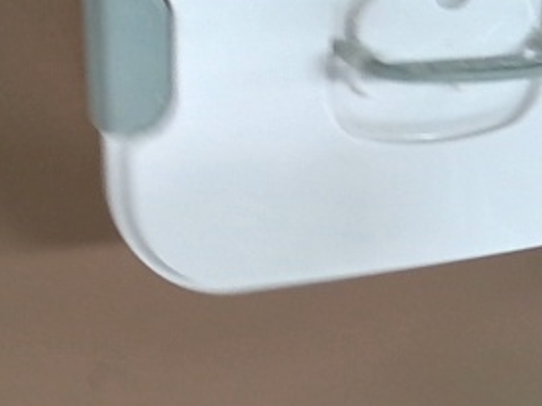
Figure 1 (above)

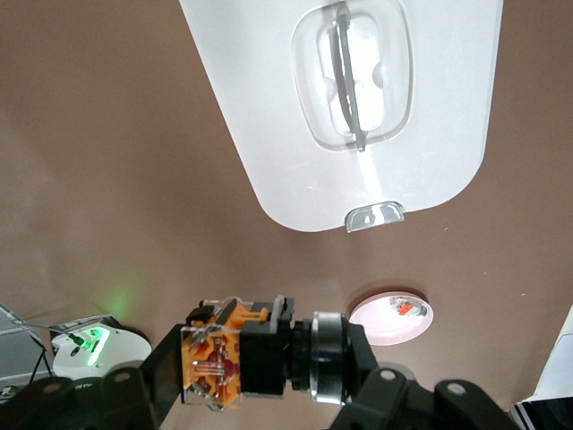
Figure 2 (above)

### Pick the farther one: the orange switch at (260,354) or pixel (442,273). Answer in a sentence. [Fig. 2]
I think pixel (442,273).

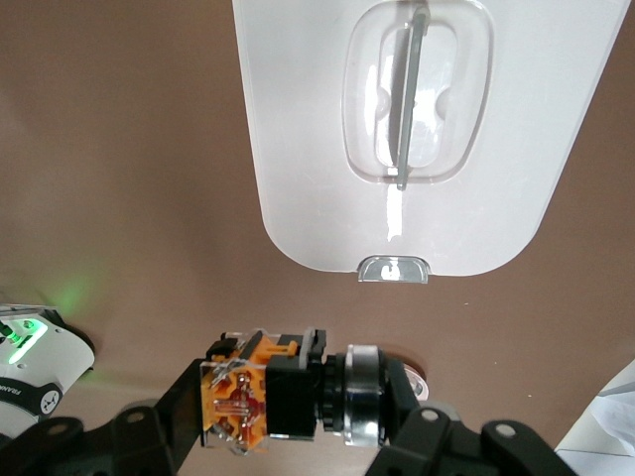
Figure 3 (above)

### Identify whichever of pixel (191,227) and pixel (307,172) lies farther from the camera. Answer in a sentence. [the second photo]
I'd go with pixel (191,227).

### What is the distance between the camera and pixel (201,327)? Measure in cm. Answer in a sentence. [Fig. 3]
The camera is 68.6 centimeters from pixel (201,327).

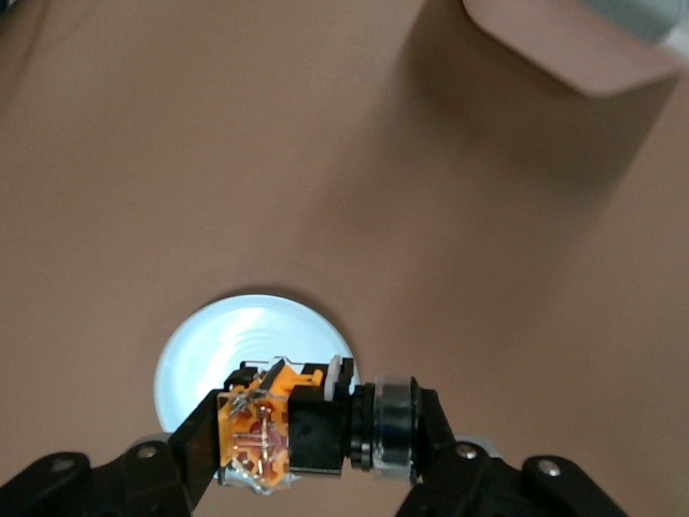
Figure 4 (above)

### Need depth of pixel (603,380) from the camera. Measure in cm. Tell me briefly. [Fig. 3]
Somewhere near 68.8 centimeters.

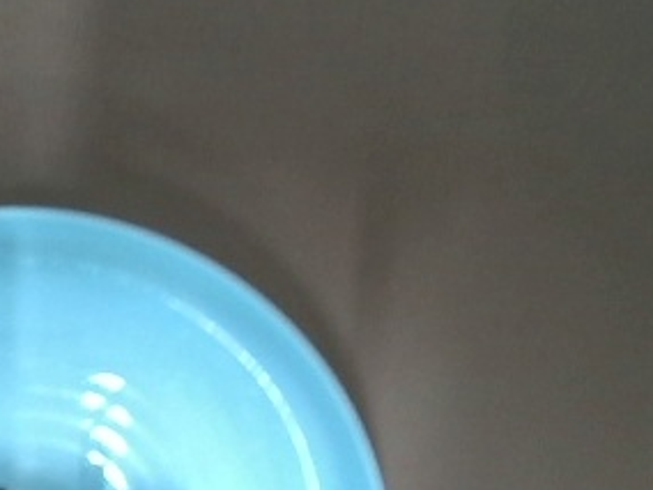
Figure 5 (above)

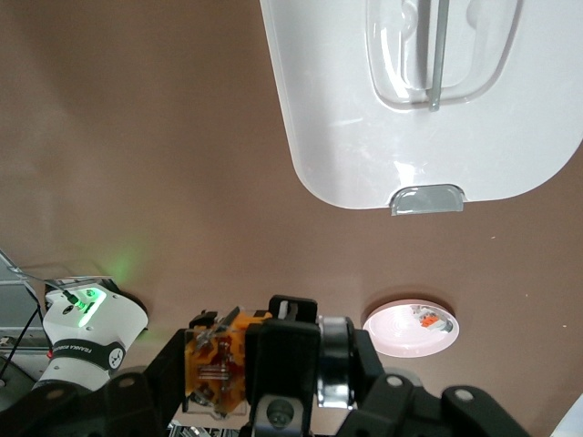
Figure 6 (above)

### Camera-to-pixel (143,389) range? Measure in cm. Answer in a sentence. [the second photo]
Pixel (143,389) sits about 10.7 centimeters away.

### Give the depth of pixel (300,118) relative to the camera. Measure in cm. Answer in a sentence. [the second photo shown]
Its depth is about 31.9 centimeters.

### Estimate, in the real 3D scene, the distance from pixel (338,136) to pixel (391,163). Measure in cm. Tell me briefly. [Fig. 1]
Roughly 3.5 centimeters in a straight line.

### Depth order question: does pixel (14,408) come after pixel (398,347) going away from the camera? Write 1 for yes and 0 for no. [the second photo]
0

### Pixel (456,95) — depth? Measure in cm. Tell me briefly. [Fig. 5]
Roughly 23.9 centimeters from the viewpoint.

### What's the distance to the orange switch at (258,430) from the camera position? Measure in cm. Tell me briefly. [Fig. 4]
12.9 centimeters.

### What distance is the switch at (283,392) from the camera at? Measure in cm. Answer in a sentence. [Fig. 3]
Its depth is about 12.5 centimeters.

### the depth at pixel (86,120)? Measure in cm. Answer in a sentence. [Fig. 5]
It's about 22.5 centimeters away.

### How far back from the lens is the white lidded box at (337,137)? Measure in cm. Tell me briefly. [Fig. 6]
29.8 centimeters or so.

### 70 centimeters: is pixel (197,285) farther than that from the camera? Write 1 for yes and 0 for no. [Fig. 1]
0

